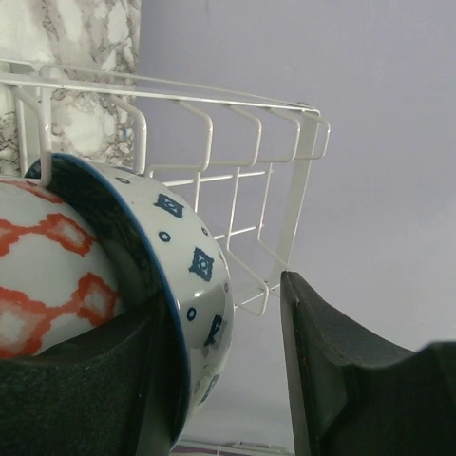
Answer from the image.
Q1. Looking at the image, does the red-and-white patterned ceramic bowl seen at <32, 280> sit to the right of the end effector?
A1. no

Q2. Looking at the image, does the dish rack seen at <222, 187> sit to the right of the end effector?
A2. no

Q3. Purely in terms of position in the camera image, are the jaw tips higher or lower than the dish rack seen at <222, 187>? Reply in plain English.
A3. The jaw tips are lower in the camera image.

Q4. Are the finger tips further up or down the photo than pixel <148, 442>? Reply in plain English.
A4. The finger tips are further up in the photo.

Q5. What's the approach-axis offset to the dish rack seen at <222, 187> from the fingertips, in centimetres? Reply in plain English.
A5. The approach-axis offset between the TCP and the dish rack seen at <222, 187> is 33.8 cm.

